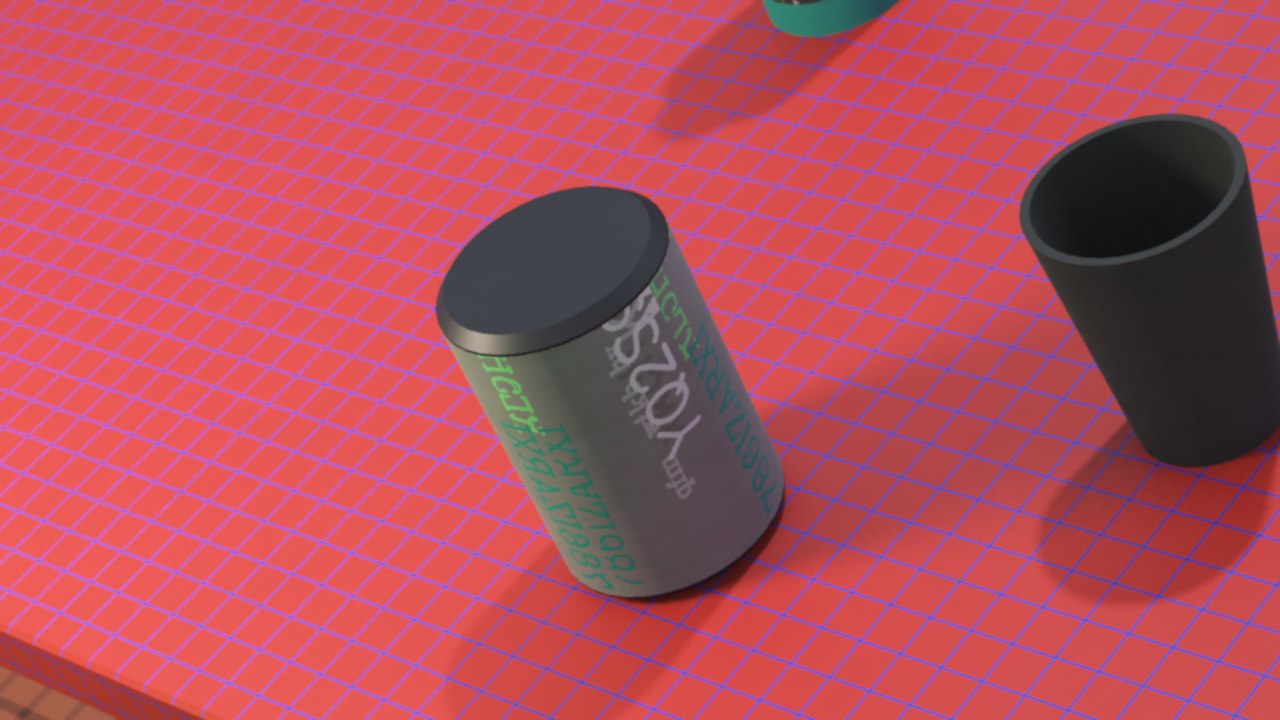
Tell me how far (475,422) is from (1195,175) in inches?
10.96

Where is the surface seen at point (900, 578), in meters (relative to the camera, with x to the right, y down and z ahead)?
(0.077, 0.065, 0.981)

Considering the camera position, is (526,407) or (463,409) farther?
(463,409)

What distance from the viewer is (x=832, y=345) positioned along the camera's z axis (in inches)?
42.41

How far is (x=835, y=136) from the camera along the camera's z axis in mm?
1166

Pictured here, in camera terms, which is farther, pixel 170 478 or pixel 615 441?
pixel 170 478

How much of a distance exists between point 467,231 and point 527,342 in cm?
26.2

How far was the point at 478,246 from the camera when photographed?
3.258 feet

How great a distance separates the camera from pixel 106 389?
3.994 ft

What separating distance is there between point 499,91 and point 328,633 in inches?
11.34

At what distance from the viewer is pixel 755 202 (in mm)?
1154

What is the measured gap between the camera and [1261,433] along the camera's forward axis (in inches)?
37.97

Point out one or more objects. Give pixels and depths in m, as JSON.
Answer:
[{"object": "cup", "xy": [1173, 298], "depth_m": 0.920}]

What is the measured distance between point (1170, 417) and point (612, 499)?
165mm

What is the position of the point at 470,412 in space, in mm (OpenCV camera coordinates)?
(-57, 18, 1123)

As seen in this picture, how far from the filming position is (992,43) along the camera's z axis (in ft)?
3.85

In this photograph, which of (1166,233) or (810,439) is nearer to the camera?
(1166,233)

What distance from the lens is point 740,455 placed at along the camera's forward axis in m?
1.00
